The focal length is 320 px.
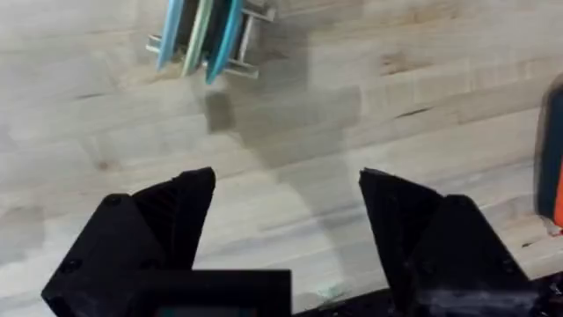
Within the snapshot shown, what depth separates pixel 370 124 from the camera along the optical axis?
0.438 meters

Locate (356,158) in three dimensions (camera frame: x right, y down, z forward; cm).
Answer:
(9.9, 0.7, 44.7)

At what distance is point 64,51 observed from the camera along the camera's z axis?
355 mm

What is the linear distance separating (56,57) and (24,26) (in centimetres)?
4.1

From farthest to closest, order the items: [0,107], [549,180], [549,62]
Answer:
[549,180] → [549,62] → [0,107]

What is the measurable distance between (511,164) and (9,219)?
2.281ft

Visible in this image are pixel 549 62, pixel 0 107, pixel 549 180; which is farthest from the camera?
pixel 549 180

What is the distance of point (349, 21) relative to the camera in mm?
397

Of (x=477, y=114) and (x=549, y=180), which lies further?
(x=549, y=180)

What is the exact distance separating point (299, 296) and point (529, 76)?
46.4 centimetres

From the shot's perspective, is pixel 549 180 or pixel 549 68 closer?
pixel 549 68

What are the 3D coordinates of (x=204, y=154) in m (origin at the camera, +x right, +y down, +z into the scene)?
(-0.103, 0.001, 0.412)

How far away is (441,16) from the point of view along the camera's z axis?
414 mm

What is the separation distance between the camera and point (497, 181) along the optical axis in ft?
1.628

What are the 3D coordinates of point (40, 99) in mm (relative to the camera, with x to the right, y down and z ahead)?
(-278, -62, 364)

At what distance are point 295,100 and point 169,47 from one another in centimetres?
17.5

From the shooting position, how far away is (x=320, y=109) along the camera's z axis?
0.421 metres

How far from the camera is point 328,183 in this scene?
451mm

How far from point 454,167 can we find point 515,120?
4.47 inches

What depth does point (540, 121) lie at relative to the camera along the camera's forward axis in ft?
1.577

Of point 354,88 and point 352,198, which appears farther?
point 352,198

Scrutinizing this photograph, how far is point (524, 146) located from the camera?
0.488 m

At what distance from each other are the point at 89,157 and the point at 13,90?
0.104 meters
